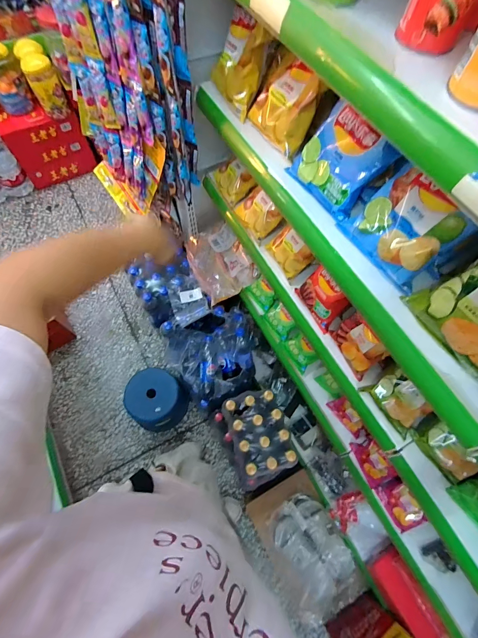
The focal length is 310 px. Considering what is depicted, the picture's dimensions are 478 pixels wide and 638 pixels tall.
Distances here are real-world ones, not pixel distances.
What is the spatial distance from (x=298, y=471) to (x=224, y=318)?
2.231 ft

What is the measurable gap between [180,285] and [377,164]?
31.08 inches

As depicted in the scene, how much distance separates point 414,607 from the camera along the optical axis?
101.4 cm

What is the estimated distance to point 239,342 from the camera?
114.1 centimetres

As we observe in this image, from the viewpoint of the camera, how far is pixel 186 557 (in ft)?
0.711

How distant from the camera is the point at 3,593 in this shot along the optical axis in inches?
5.35

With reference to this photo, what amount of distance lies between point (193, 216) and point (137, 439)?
3.244 feet

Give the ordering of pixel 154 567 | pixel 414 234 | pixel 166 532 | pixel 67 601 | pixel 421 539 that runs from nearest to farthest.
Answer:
pixel 67 601 → pixel 154 567 → pixel 166 532 → pixel 414 234 → pixel 421 539

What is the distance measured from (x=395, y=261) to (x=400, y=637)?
1156mm

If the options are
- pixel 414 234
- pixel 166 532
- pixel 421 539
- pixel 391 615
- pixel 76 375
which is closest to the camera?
pixel 166 532

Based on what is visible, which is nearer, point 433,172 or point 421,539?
point 433,172

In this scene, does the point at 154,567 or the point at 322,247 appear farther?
the point at 322,247

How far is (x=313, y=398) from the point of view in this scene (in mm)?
999

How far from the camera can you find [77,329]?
1.573 m

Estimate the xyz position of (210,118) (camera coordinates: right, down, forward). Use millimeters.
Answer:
(-68, -476, 729)

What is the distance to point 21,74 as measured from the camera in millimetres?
1532

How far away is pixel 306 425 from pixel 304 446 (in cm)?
8.4

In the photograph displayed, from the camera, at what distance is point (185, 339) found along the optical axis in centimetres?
122.1

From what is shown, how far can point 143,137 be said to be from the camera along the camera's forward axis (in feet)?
2.548

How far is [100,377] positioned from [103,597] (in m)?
1.439

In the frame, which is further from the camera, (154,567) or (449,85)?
(449,85)

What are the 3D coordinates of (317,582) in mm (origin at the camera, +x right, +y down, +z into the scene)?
(272, 907, 1060)

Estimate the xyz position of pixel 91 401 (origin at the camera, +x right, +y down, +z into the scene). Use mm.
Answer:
(-693, 386, 1440)
